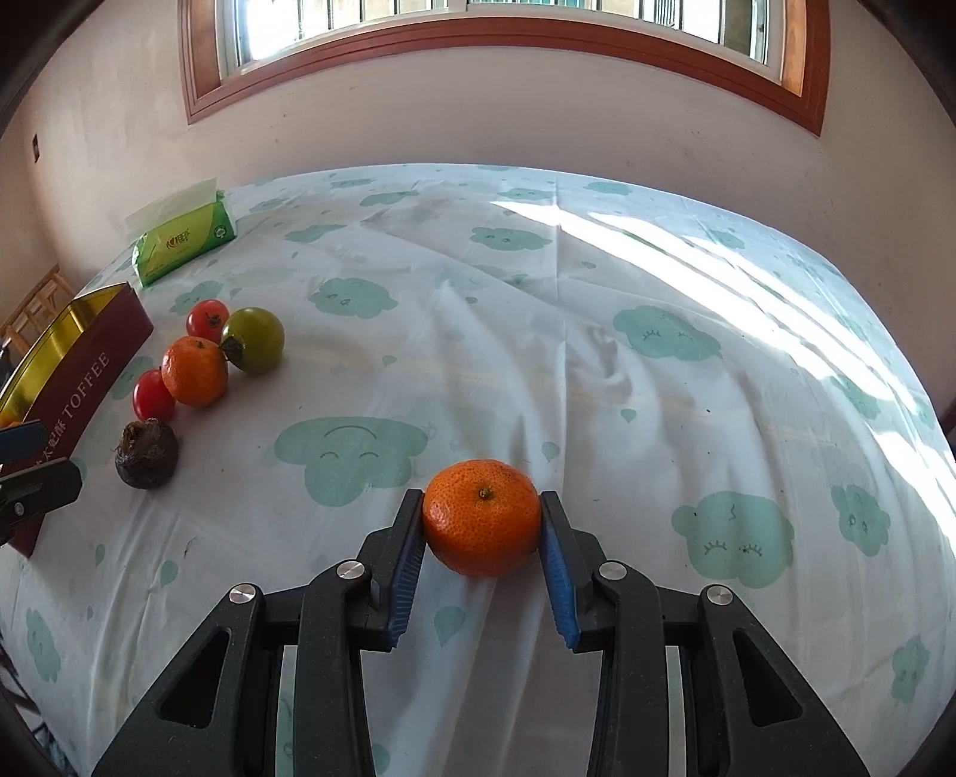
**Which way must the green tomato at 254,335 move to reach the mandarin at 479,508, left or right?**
Right.

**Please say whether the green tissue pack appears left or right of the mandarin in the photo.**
Left.

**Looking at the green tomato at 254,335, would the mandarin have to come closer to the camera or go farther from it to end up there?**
Farther.

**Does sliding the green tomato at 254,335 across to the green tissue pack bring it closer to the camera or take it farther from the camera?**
Farther.

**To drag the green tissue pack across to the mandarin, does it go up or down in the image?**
Down.

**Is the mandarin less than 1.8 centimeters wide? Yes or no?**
No.

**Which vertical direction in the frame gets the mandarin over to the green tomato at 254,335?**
Up.

